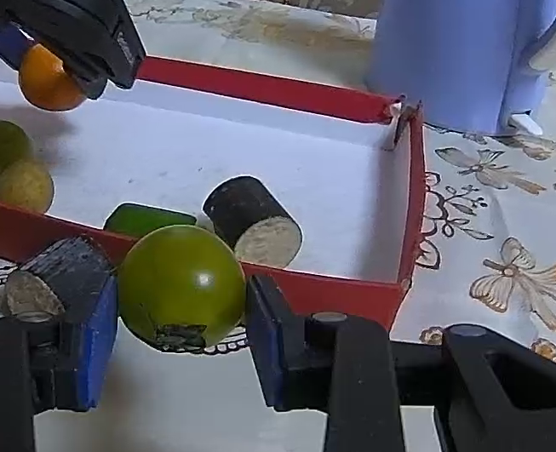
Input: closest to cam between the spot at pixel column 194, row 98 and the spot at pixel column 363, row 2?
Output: The spot at pixel column 194, row 98.
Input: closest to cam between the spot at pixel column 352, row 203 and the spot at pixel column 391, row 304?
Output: The spot at pixel column 391, row 304.
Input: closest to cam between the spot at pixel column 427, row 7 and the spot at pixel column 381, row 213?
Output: The spot at pixel column 381, row 213.
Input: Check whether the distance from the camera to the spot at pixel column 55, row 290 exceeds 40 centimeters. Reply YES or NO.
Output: NO.
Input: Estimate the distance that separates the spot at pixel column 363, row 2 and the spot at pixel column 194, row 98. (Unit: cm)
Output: 64.8 centimeters.
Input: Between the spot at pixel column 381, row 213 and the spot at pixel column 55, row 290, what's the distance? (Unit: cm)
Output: 18.3 centimeters.
